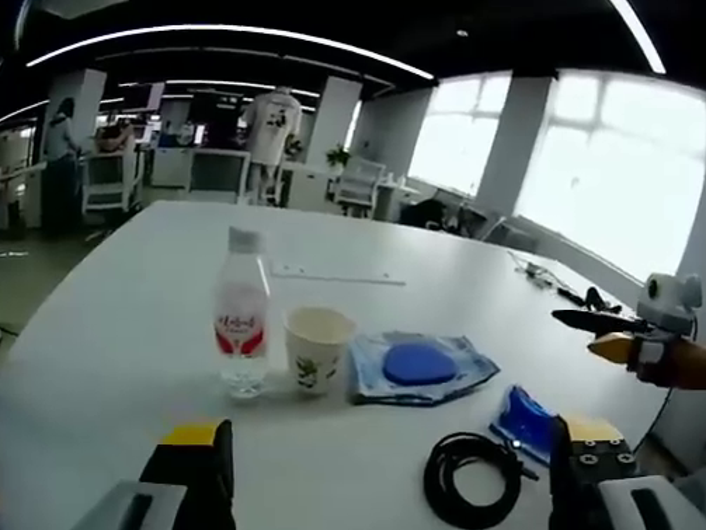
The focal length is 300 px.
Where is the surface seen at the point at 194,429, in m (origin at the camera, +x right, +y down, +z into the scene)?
(-0.060, 0.057, 0.085)

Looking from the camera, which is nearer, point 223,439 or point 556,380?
point 223,439

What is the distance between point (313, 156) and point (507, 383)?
545.6 cm

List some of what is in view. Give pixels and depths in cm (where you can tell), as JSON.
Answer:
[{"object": "paper cup", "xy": [317, 349], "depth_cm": 27.2}, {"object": "water bottle", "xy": [242, 314]}]

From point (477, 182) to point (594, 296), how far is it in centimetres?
257.6

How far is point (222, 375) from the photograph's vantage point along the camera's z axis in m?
0.267

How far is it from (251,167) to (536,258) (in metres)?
2.354

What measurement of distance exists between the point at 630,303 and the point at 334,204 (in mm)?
3042

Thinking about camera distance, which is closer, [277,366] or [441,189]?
[277,366]

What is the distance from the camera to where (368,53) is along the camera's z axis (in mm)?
3400

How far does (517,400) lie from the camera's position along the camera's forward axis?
11.96 inches

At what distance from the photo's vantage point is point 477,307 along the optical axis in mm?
633

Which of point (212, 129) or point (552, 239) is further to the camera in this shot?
point (212, 129)

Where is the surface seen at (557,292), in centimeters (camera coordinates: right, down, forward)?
(79.6, 8.9, 95.9)

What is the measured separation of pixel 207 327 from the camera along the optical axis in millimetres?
369

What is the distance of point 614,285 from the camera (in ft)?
5.207

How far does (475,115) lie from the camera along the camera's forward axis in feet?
10.530

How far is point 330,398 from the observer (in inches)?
11.94
